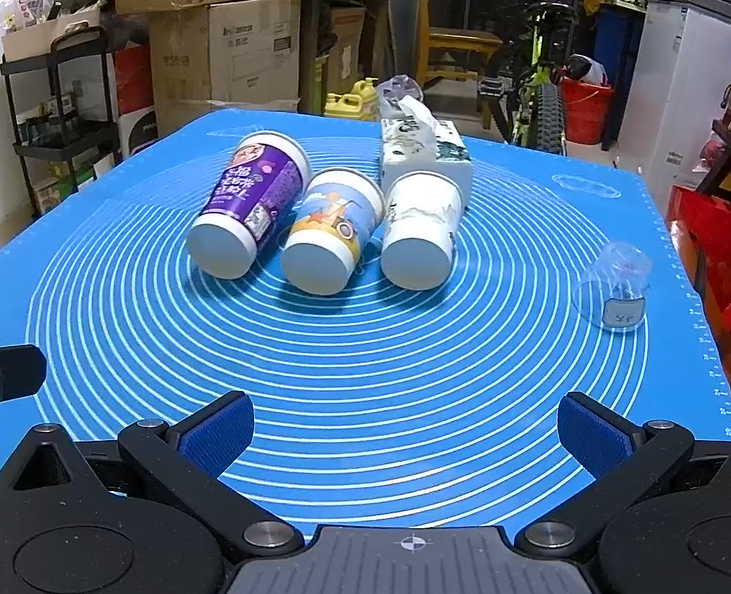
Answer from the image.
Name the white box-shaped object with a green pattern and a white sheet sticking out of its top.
It is a tissue box.

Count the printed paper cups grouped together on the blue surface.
There are three printed paper cups.

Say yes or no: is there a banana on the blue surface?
No, there isn't.

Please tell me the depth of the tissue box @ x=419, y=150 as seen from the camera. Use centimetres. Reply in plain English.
45.8cm from the camera.

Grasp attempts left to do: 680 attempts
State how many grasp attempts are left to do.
680 attempts

